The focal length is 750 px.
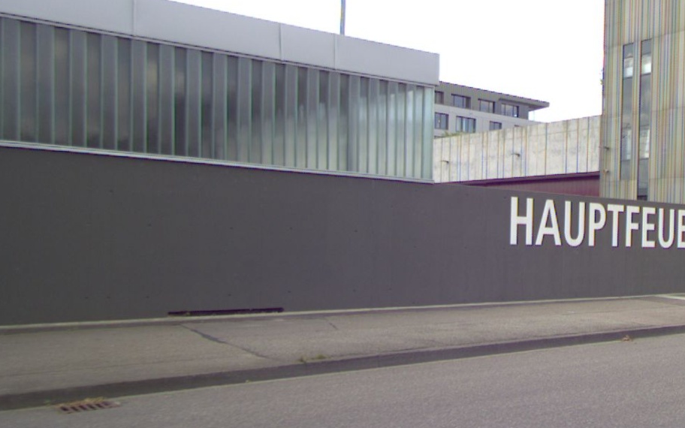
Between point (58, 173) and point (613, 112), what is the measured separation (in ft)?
124

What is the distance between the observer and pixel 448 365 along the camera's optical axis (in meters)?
9.16

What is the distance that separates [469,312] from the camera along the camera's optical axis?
45.5 ft

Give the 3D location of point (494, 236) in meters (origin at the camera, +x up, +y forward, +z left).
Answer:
(-0.48, 15.76, -3.27)

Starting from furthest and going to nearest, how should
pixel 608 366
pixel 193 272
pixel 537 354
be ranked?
pixel 193 272 > pixel 537 354 > pixel 608 366

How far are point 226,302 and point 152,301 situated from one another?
3.83 feet

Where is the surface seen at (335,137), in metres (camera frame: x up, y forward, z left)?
(1.35, 13.93, 0.09)

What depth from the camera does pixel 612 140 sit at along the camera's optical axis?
141 feet

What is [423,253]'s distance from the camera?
14824 millimetres

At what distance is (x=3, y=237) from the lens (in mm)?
11232

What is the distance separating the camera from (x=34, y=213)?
37.4 ft

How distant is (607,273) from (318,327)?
9149 mm

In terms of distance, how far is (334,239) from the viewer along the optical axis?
1383cm

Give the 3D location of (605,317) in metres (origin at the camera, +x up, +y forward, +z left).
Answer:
(-1.83, 13.20, -4.84)

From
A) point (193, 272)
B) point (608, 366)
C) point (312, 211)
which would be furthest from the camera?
point (312, 211)

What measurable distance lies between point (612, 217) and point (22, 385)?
46.2 ft

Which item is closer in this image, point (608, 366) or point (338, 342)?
point (608, 366)

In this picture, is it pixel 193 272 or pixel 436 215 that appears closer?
pixel 193 272

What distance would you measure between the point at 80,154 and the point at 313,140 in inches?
150

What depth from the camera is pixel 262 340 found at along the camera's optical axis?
10392 millimetres

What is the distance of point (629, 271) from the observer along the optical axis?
18.1 metres

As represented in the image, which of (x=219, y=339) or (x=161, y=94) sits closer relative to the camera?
(x=219, y=339)

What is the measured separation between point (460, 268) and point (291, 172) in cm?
421
